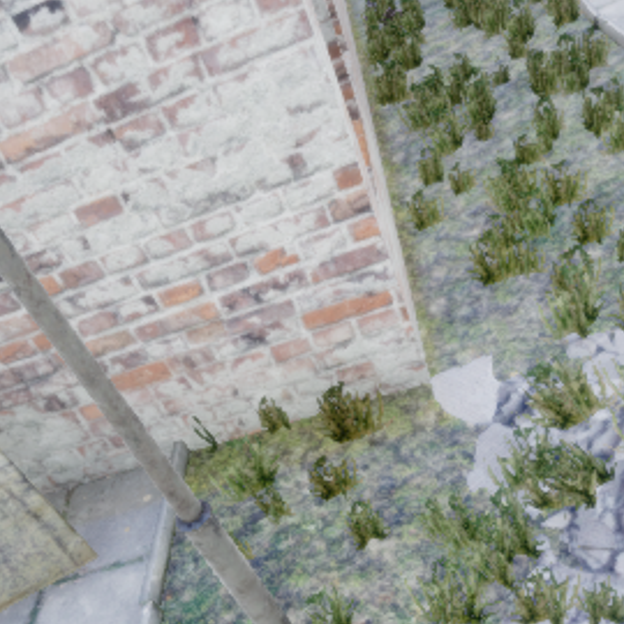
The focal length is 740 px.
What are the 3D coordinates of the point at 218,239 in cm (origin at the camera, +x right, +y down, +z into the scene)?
(-60, -43, 482)

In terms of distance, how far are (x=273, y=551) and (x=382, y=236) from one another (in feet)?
7.10

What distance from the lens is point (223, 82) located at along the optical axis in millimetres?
4300

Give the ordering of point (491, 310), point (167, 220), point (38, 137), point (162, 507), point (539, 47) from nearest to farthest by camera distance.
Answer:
point (38, 137), point (167, 220), point (162, 507), point (491, 310), point (539, 47)

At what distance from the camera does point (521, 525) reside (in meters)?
3.85

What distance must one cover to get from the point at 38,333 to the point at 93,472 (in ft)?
4.64

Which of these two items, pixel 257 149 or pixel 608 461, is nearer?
pixel 608 461

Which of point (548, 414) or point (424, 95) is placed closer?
point (548, 414)

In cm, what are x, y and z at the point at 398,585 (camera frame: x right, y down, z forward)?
(51, 162, 418)

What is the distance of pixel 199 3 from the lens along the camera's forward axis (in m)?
4.08

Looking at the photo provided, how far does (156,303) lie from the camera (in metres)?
5.07

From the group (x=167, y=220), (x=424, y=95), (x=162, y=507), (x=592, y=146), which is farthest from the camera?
(x=424, y=95)

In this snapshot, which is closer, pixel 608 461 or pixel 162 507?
pixel 608 461

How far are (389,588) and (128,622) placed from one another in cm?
180

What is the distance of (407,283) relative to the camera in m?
6.49

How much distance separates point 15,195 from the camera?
4.62 m

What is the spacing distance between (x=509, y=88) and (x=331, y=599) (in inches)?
266

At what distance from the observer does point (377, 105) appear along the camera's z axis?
10.2 meters

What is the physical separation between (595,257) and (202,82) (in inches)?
134

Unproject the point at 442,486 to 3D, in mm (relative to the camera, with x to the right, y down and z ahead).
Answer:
(838, 1143, 4670)

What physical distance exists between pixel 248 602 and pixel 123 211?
98.5 inches

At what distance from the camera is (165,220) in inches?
187

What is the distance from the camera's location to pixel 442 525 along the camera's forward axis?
4198mm
